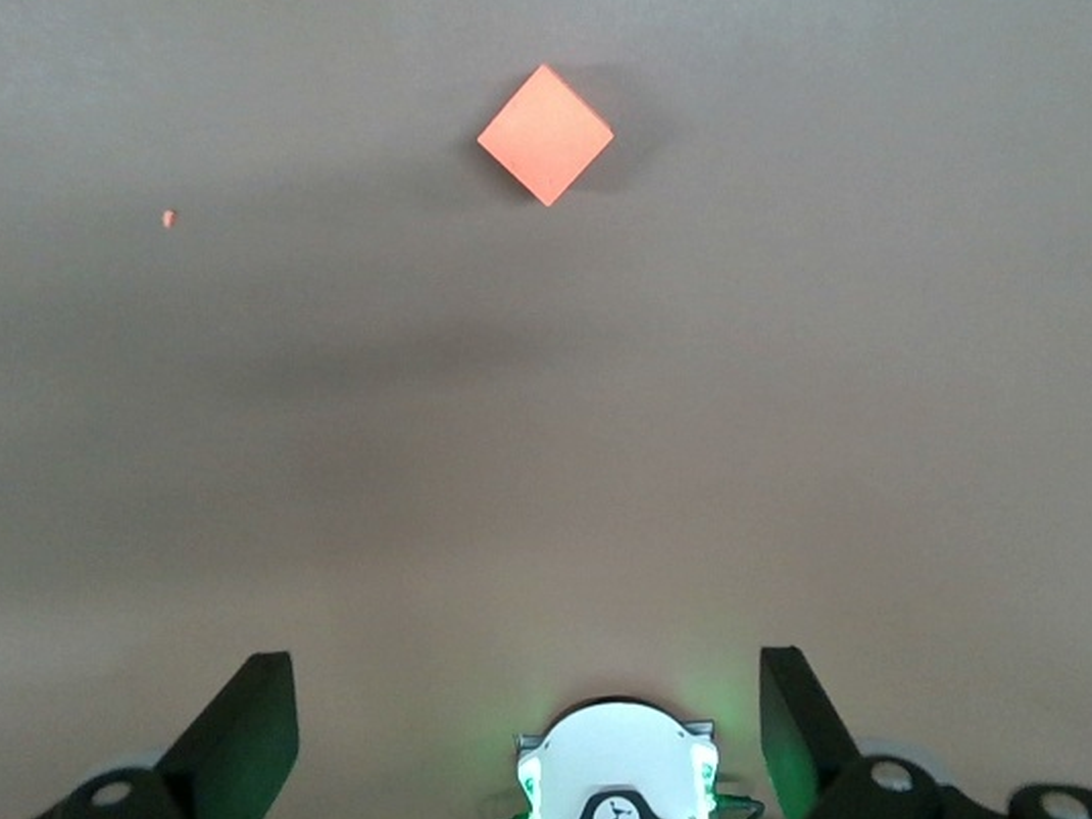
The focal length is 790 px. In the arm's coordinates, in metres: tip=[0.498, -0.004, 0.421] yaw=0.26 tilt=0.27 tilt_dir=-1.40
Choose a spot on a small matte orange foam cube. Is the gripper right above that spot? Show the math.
Small matte orange foam cube: pixel (546, 133)
Going straight down, the gripper lands at: (572, 232)
Error right in the image ≈ -0.014 m
Error up in the image ≈ 0.073 m
Image right, in the arm's axes = (cos(yaw), sin(yaw)) = (cos(0.26), sin(0.26)) = (0.966, 0.257)
Image up, in the arm's axes = (-sin(yaw), cos(yaw)) = (-0.257, 0.966)
Move = error right × image right + error up × image up = -0.014 × (0.966, 0.257) + 0.073 × (-0.257, 0.966) = (-0.032, 0.067) m
Goal = tip + move = (0.498, -0.004) + (-0.032, 0.067) = (0.466, 0.063) m
Length of the move = √((-0.032)² + 0.067²) = 0.074 m
Lined up (within 0.02 m)? 0.074 ≥ 0.02, so no
